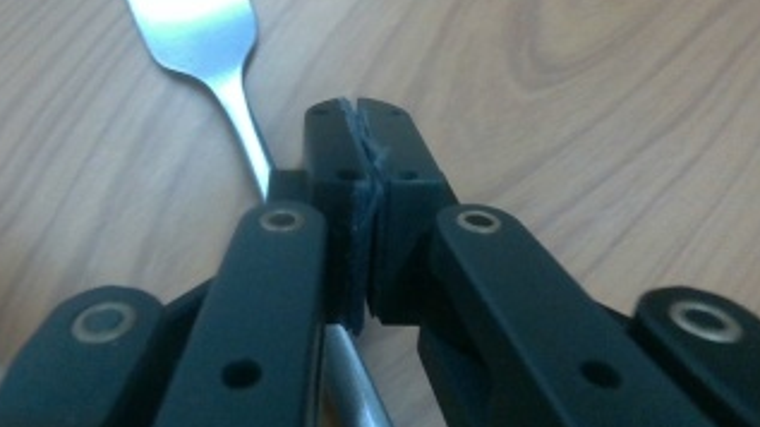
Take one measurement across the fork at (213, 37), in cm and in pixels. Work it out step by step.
Actual size ≈ 2.2 cm
Endpoints: (157, 60), (255, 21)
Size in pixels = √((255 − 157)² + (60 − 21)²) = 105 px
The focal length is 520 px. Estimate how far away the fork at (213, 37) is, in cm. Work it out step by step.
Distance = focal length × actual size ÷ size in pixels = 520 × 2.2 ÷ 105 = 10.9 cm
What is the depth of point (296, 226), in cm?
7.7
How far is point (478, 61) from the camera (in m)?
0.117
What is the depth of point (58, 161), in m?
0.101
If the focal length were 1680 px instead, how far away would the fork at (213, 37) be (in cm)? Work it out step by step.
Distance = focal length × actual size ÷ size in pixels = 1680 × 2.2 ÷ 105 = 35.2 cm
